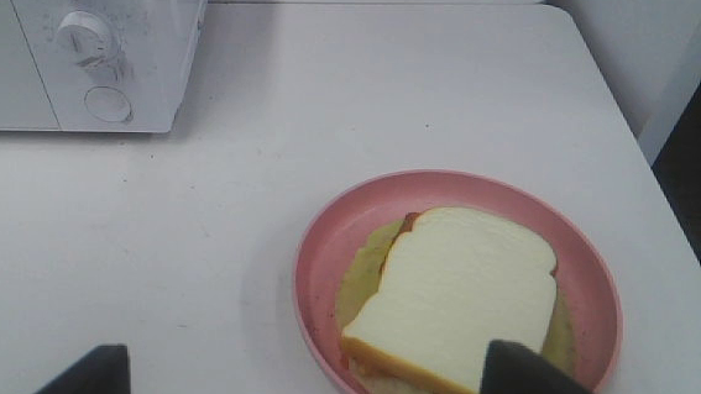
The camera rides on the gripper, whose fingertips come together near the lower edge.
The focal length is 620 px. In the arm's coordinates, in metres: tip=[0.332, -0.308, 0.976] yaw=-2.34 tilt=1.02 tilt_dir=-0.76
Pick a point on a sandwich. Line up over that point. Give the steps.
Sandwich: pixel (454, 300)
Spot straight below the gripper: below the image
Error right in the image ~ 0.092 m
Error up in the image ~ 0.138 m
Image right, in the arm's axes = (cos(yaw), sin(yaw)) = (cos(-2.34), sin(-2.34)) = (-0.696, -0.718)
Image up, in the arm's axes = (-sin(yaw), cos(yaw)) = (0.718, -0.696)
Move = error right * image right + error up * image up = 0.092 * (-0.696, -0.718) + 0.138 * (0.718, -0.696) = (0.035, -0.162) m
New position = tip + move = (0.332, -0.308) + (0.035, -0.162) = (0.367, -0.470) m
Distance to move = sqrt(0.035**2 + (-0.162)**2) = 0.166 m
Lined up before moving (within 0.02 m)? 0.166 >= 0.02, so no
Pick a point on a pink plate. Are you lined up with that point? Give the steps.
Pink plate: pixel (325, 245)
Spot straight below the gripper: below the image
Error right in the image ~ 0.020 m
Error up in the image ~ 0.208 m
Image right, in the arm's axes = (cos(yaw), sin(yaw)) = (cos(-2.34), sin(-2.34)) = (-0.696, -0.718)
Image up, in the arm's axes = (-sin(yaw), cos(yaw)) = (0.718, -0.696)
Move = error right * image right + error up * image up = 0.020 * (-0.696, -0.718) + 0.208 * (0.718, -0.696) = (0.135, -0.159) m
New position = tip + move = (0.332, -0.308) + (0.135, -0.159) = (0.467, -0.467) m
Distance to move = sqrt(0.135**2 + (-0.159)**2) = 0.209 m
Lined up (within 0.02 m)? 0.209 >= 0.02, so no
